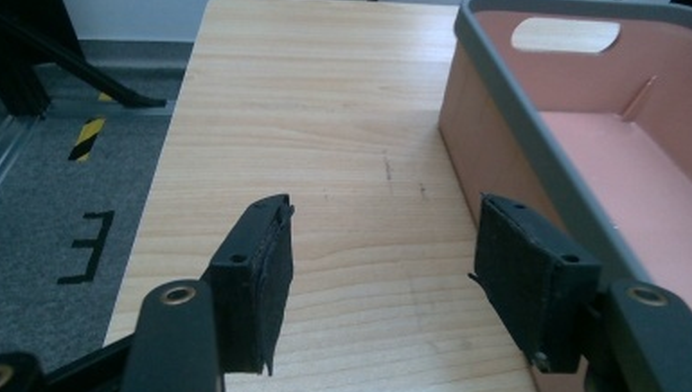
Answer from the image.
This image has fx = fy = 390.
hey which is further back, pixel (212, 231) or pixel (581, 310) Pixel (212, 231).
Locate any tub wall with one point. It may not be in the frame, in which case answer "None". (511, 128)
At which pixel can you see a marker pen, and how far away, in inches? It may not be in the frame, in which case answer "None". None
